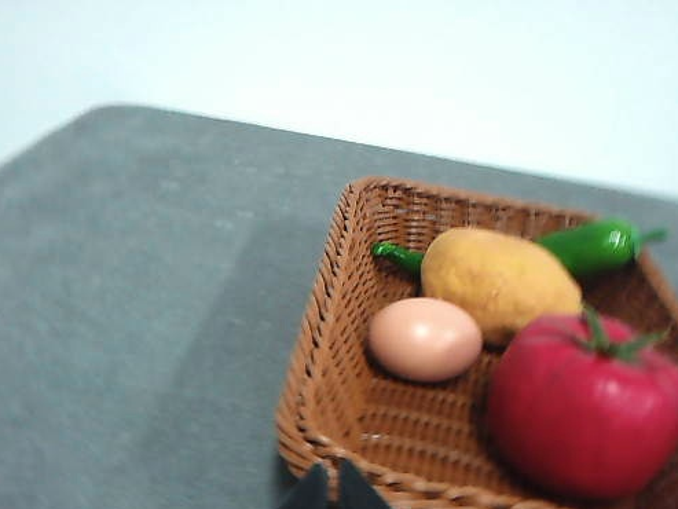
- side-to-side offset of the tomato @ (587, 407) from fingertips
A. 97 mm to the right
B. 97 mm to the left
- A
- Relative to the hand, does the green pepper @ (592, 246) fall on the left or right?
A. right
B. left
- A
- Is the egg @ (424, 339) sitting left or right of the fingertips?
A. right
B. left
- A
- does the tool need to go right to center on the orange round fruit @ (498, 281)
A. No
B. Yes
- B
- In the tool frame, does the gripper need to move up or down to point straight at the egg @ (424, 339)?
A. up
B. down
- B
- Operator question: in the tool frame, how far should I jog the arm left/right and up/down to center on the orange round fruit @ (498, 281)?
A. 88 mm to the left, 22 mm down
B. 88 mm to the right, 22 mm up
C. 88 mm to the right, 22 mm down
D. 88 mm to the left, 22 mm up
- C
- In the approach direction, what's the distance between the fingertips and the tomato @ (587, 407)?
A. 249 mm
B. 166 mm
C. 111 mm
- C
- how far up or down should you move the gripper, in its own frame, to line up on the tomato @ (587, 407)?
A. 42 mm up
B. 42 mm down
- B
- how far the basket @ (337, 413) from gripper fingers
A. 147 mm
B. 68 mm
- A
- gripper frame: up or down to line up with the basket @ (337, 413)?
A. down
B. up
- A
